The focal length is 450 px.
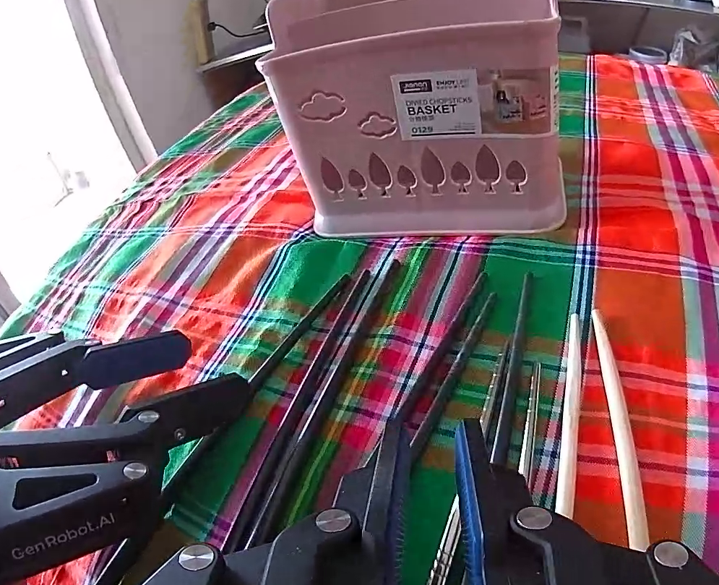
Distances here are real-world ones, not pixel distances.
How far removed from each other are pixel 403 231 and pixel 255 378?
113 millimetres

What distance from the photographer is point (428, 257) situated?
21.9 cm

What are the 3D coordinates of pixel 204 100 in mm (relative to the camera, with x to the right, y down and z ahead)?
(-556, -663, 1378)

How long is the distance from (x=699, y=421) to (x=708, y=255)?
0.316ft

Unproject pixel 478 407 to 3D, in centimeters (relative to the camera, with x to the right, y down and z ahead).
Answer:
(4.3, 4.2, 15.4)

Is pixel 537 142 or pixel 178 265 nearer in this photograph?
pixel 537 142

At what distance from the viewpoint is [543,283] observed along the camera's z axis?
0.188m

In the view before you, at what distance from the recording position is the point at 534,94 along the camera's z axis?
17.0 centimetres

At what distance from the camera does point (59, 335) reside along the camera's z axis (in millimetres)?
184

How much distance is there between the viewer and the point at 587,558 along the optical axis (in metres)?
0.058

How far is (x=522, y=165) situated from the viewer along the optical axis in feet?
0.652

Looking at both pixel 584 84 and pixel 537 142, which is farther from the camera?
pixel 584 84

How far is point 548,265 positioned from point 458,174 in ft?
0.210

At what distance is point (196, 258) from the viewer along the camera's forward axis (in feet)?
0.928

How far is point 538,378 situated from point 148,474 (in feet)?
0.447

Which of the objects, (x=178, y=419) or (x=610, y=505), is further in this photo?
(x=178, y=419)

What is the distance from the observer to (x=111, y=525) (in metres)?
0.094

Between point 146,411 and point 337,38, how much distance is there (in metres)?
0.206

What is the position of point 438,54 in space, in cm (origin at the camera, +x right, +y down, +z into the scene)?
(3.0, -10.3, 17.1)

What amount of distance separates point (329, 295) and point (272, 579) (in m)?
0.163

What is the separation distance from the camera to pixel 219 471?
0.165 metres

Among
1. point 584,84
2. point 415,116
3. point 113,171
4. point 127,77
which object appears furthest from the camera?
point 113,171

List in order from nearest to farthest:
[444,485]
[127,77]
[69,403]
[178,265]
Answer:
[444,485] < [69,403] < [178,265] < [127,77]
